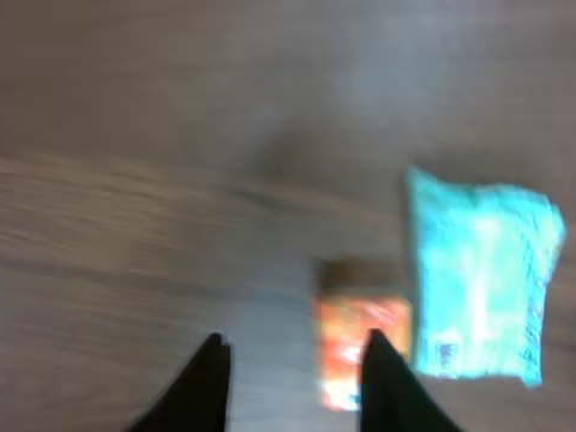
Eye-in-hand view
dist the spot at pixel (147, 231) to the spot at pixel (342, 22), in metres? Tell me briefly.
It comes to 0.172 meters.

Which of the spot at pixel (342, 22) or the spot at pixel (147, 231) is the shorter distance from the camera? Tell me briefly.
That would be the spot at pixel (342, 22).

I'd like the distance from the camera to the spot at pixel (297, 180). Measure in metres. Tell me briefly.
Looks like 0.236 meters.

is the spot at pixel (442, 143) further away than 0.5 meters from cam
no

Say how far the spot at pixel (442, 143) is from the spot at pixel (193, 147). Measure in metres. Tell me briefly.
Looks like 0.146 meters.

